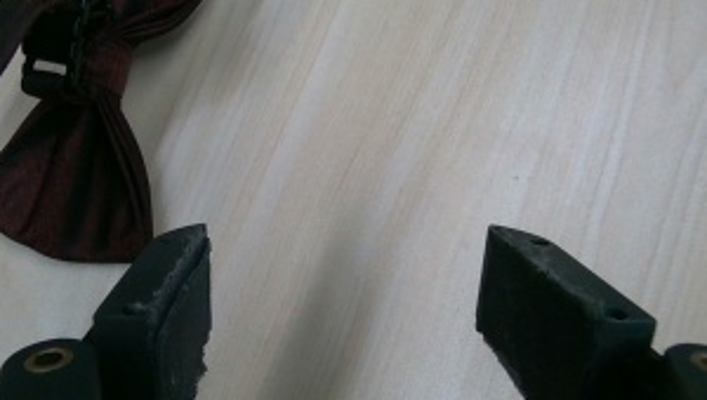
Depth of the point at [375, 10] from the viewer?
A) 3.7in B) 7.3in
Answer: B) 7.3in
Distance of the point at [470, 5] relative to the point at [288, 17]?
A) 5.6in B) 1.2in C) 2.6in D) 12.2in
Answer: C) 2.6in
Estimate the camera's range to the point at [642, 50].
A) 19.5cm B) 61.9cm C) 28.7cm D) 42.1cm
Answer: A) 19.5cm
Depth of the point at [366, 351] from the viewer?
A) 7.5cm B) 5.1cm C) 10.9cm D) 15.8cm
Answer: D) 15.8cm
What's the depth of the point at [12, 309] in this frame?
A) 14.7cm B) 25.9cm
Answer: A) 14.7cm
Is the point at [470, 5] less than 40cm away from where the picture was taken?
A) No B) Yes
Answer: B) Yes
